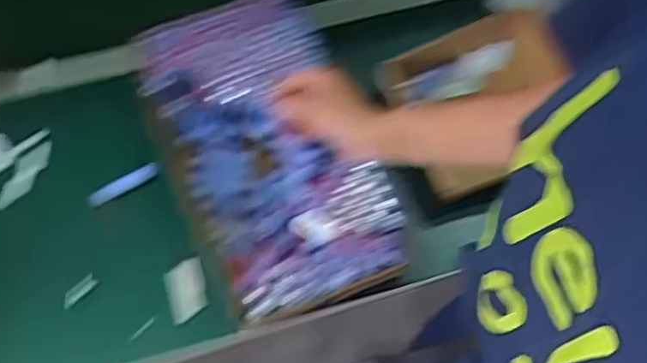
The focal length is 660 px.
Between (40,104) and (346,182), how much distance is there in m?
0.431

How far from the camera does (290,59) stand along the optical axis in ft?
2.939

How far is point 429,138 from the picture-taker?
2.080 feet

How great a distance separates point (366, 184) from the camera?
0.817 meters

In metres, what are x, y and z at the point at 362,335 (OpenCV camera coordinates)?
(0.096, 0.377, 1.615)

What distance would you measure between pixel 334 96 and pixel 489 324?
0.315m

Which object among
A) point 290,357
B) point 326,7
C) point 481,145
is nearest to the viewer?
point 481,145

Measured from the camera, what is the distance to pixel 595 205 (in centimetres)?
39.2

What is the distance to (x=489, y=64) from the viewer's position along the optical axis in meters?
0.976

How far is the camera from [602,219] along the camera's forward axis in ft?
1.276

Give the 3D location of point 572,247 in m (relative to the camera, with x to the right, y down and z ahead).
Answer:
(0.153, 0.041, 0.408)

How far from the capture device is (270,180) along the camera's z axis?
2.844 feet

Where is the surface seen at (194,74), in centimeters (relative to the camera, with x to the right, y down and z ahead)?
(-16.7, -13.9, 84.6)

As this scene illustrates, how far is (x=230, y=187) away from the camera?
0.860m

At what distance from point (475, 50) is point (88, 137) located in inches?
22.01

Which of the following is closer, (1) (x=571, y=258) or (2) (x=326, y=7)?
(1) (x=571, y=258)

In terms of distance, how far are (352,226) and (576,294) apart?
0.407 metres

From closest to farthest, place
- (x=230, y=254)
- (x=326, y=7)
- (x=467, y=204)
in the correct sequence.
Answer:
1. (x=230, y=254)
2. (x=467, y=204)
3. (x=326, y=7)

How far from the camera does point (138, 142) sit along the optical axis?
33.52 inches

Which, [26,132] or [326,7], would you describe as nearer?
[26,132]

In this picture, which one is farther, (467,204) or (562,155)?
(467,204)

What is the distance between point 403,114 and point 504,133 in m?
0.100

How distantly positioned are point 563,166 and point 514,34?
560mm
